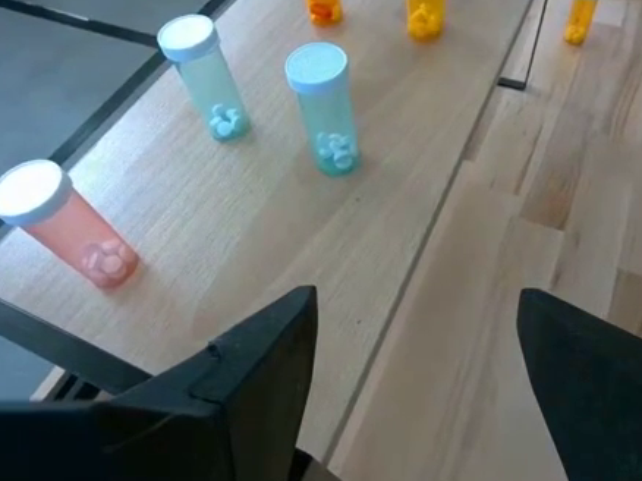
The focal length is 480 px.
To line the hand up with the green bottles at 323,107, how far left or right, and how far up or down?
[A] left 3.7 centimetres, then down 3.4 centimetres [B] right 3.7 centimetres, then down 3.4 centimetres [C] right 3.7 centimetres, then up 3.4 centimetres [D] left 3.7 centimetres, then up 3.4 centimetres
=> [D] left 3.7 centimetres, then up 3.4 centimetres
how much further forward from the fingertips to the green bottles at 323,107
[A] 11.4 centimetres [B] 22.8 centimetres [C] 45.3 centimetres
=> [A] 11.4 centimetres
